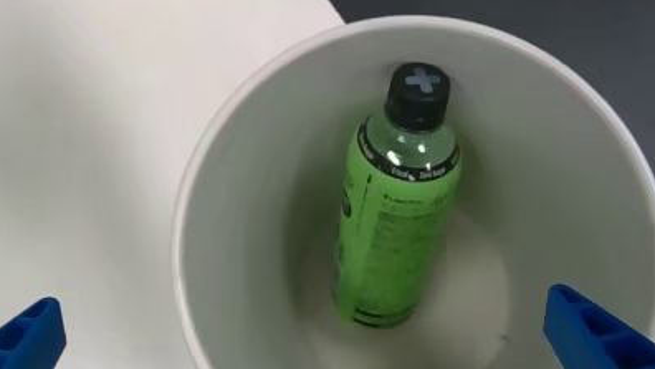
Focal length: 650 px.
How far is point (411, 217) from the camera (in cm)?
34.3
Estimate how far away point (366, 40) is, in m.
0.317
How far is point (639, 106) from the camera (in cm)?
124.2
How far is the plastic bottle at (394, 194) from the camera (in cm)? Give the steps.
Physical size ≈ 5.9 cm
Edge pixels: (344, 188), (453, 202)
Size in pixels = √((453 − 344)² + (202 − 188)²) = 110 px
Distance from the camera = focal length × physical size / size in pixels = 650 × 5.9 / 110 = 34.9 cm
